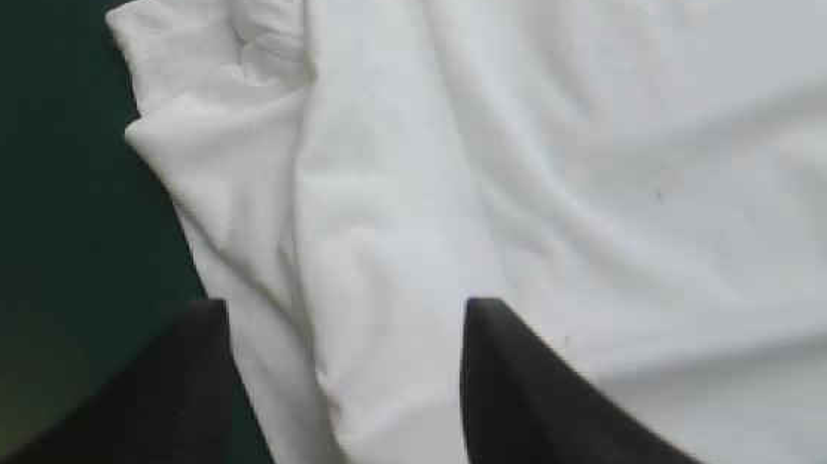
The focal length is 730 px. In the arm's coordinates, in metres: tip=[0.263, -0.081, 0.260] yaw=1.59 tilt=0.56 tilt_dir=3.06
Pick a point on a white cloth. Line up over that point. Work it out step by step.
White cloth: at (515, 67)
Where the gripper would land: (326, 324)
Error right in the picture ≈ 0.085 m
Error up in the picture ≈ 0.106 m
Picture right, in the arm's axes = (cos(yaw), sin(yaw)) = (cos(1.59), sin(1.59)) = (-0.019, 1.000)
Picture up, in the arm's axes = (-sin(yaw), cos(yaw)) = (-1.000, -0.019)
Move = error right · picture right + error up · picture up = 0.085 · (-0.019, 1.000) + 0.106 · (-1.000, -0.019) = (-0.108, 0.083) m
Goal = tip + move = (0.263, -0.081) + (-0.108, 0.083) = (0.155, 0.002) m
Length of the move = √((-0.108)² + 0.083²) = 0.136 m
Lined up before moving (within 0.02 m)? 0.136 ≥ 0.02, so no
